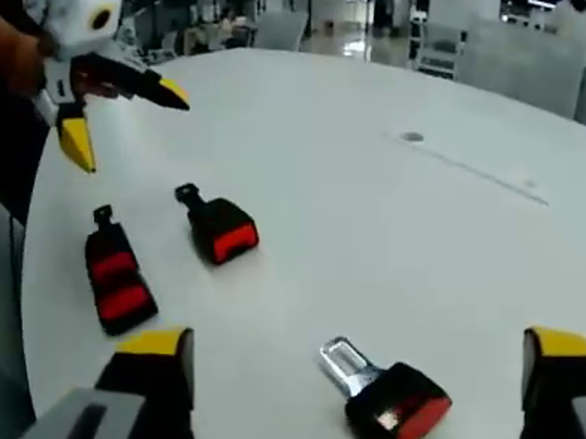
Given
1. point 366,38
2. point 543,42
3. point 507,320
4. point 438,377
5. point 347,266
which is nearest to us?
point 438,377

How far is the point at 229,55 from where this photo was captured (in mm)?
1413

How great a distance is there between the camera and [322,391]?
0.598 feet

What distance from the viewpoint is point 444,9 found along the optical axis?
351.7 centimetres

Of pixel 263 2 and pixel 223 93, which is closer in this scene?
pixel 223 93

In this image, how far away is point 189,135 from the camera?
1.777 ft

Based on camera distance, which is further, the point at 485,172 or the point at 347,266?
the point at 485,172

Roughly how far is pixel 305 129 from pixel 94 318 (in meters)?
0.440

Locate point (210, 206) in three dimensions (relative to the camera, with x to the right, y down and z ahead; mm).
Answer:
(-82, -12, 306)

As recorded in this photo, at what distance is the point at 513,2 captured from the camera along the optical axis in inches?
149.55

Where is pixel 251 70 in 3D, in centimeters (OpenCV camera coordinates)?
(-15.9, -51.6, 102.1)

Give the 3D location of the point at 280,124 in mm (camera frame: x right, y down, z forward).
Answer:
(-26, -172, 560)

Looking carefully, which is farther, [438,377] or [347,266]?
[347,266]

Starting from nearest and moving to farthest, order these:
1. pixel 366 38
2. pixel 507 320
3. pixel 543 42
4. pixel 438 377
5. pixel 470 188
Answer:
pixel 438 377 < pixel 507 320 < pixel 470 188 < pixel 543 42 < pixel 366 38

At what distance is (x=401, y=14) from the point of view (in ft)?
15.521

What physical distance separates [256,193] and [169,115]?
41.4 centimetres

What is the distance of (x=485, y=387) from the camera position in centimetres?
16.4

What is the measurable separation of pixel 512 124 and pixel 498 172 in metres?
0.300

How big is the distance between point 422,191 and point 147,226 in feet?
1.066

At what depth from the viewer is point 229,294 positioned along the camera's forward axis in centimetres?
25.3

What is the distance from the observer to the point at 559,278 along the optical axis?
0.224m

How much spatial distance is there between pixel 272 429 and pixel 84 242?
0.286 meters

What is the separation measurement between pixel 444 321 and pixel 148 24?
23.198 ft
